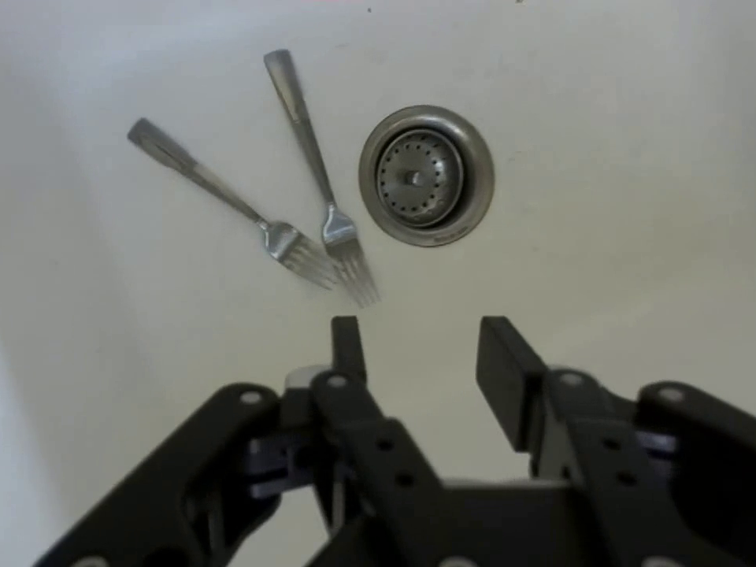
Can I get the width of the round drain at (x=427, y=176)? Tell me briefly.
Close to 11.2 cm.
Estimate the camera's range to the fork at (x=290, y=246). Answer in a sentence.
It's roughly 44.2 cm from the lens.
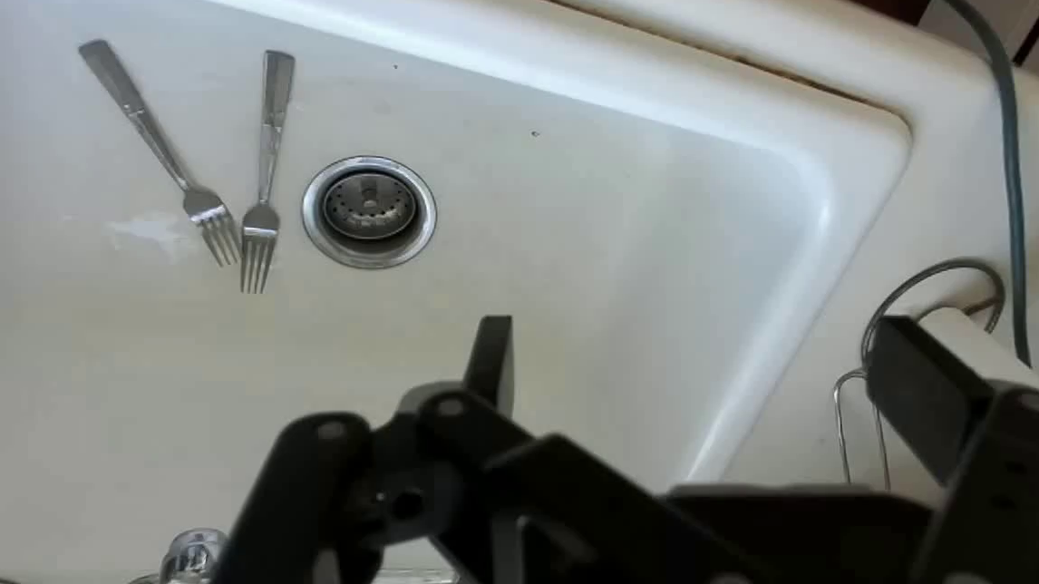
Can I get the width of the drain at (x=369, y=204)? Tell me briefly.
Close to 11.3 cm.
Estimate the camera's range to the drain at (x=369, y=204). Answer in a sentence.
It's roughly 59.3 cm from the lens.
